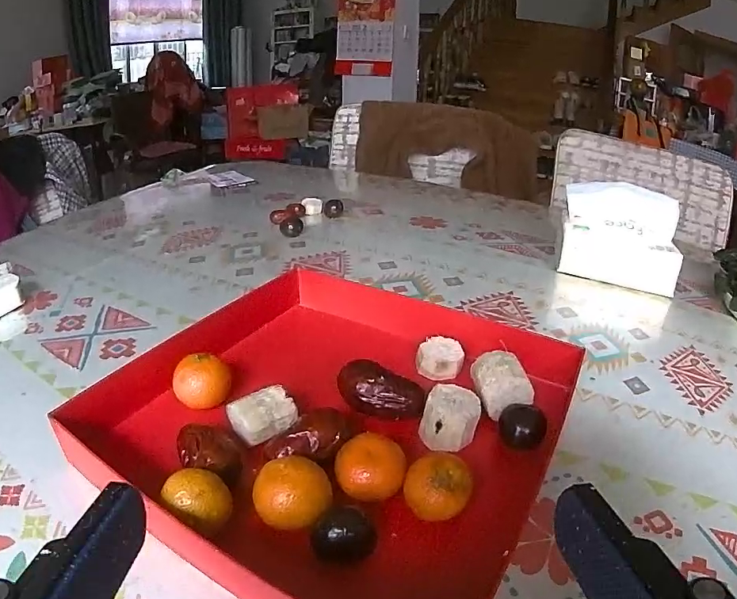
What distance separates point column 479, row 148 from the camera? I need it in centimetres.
97.3 cm
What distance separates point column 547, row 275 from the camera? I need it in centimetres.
49.2 cm
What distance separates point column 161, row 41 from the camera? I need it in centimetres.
525.1 cm
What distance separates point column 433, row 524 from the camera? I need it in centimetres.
20.9 cm
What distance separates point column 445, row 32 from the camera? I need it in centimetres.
337.8 cm
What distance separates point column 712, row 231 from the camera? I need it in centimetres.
83.2 cm
